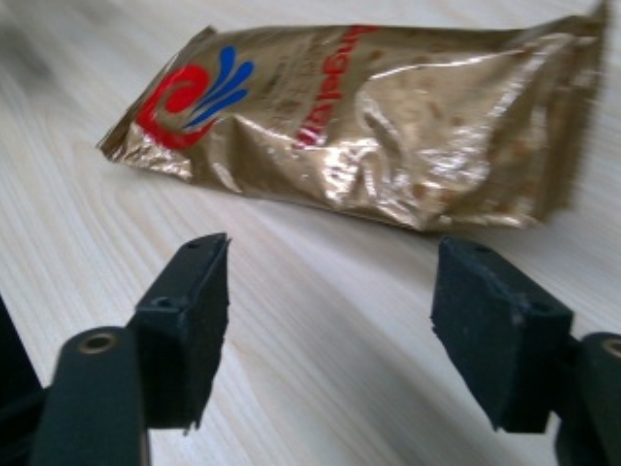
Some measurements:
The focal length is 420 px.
The image puts the packet at (x=375, y=125) at a depth of 14.8 cm.
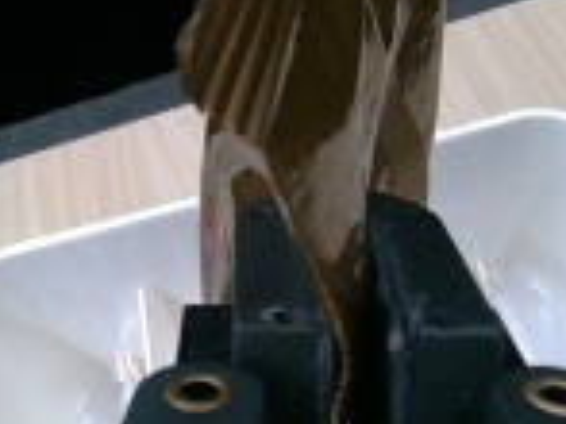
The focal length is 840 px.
The image puts the white tray at (x=9, y=352) at a depth of 31.2 cm.
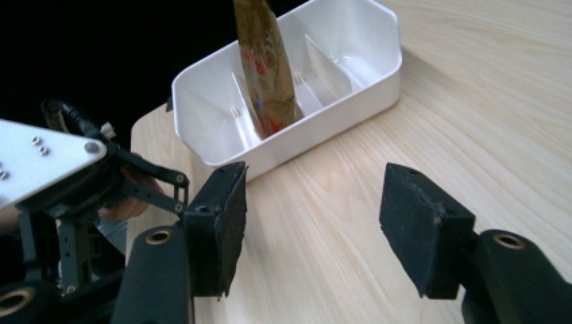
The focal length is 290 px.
The image puts pixel (x=324, y=297) at a depth of 22.8 cm.
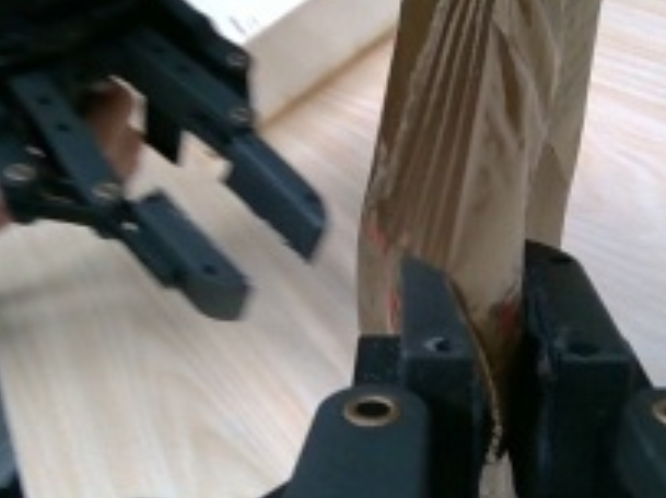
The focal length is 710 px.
The image puts the crinkled gold foil at (x=490, y=109) at a depth of 8.4 cm.
